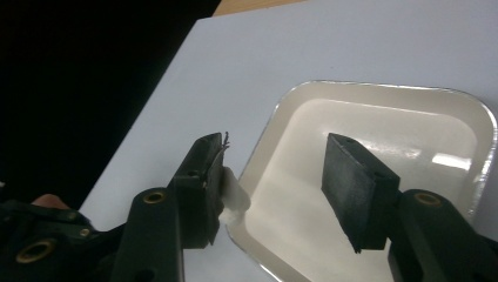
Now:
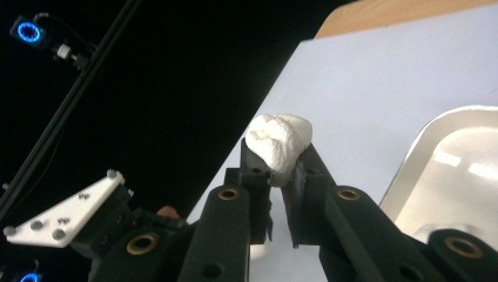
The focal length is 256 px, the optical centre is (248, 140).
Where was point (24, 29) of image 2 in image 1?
out of view
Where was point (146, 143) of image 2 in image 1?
[34, 132]
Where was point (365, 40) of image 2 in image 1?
[250, 20]
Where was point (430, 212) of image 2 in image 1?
[285, 171]
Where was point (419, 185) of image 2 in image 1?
[279, 149]
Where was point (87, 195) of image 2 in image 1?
out of view
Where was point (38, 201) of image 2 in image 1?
out of view
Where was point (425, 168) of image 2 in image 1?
[284, 135]
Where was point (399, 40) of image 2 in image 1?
[275, 21]
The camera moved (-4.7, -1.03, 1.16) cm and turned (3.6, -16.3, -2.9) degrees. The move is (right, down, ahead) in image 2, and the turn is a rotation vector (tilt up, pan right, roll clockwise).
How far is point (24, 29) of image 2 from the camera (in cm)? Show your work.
Match in image 1: out of view, so can't triangulate
Depth by eye ≈ 81.7 cm
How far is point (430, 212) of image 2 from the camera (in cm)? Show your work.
Match in image 1: (285, 171)
Lens distortion: small
Corrected for the turn = (285, 171) rotated by (-3.6, 16.3, 2.9) degrees = (363, 195)
Disparity in x = 363 − 430 = -67 px
Pixels from centre = 363 − 248 = 115 px
Depth = (focal length × move right − pixels from centre × move ahead) / disparity = (256 × (-4.7) − 115 × 1.16) / (-67) = (-1203.2 − 133.4) / (-67) = -1336.6 / (-67) = 19.9 cm
